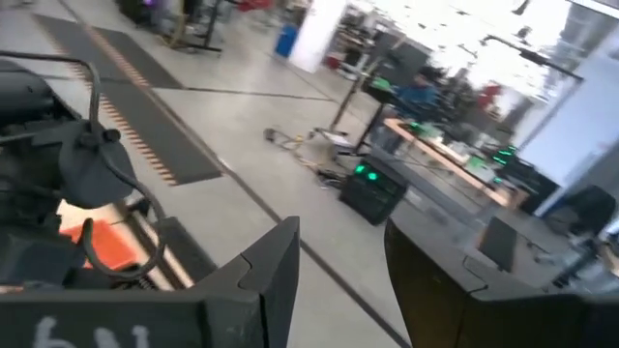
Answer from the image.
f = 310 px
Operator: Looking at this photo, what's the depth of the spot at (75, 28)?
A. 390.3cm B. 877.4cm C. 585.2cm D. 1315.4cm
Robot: A.
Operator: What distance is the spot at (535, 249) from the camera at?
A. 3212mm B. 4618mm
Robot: B.
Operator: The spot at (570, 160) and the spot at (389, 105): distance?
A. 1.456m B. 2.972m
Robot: B.
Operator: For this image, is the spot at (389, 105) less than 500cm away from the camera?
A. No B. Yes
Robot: B.
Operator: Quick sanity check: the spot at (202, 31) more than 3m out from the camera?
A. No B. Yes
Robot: B.
